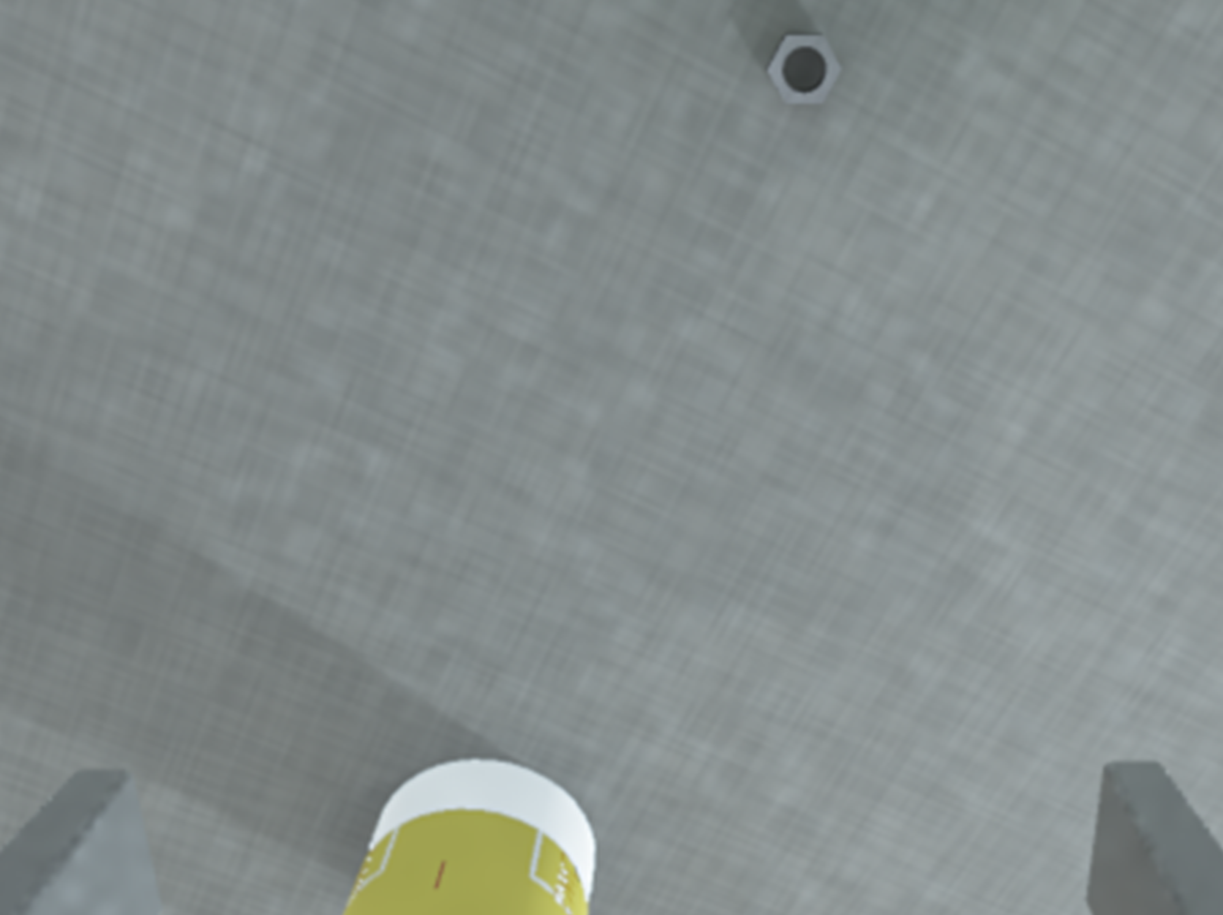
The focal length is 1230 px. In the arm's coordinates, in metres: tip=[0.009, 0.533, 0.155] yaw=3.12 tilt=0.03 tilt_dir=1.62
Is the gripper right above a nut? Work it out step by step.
Nut: at (821, 85)
Spot straight below the gripper: (657, 482)
Error right in the picture ≈ 0.027 m
Error up in the picture ≈ 0.067 m
Picture right, in the arm's axes = (cos(yaw), sin(yaw)) = (cos(3.12), sin(3.12)) = (-1.000, 0.022)
Picture up, in the arm's axes = (-sin(yaw), cos(yaw)) = (-0.022, -1.000)
Move = error right · picture right + error up · picture up = 0.027 · (-1.000, 0.022) + 0.067 · (-0.022, -1.000) = (-0.028, -0.066) m
New position = tip + move = (0.009, 0.533) + (-0.028, -0.066) = (-0.019, 0.467) m
Length of the move = √((-0.028)² + (-0.066)²) = 0.072 m
Lined up (within 0.02 m)? 0.072 ≥ 0.02, so no
